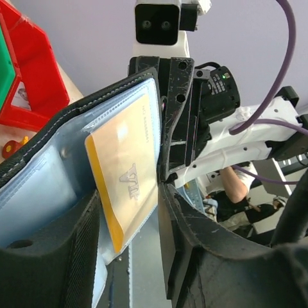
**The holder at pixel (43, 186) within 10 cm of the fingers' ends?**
yes

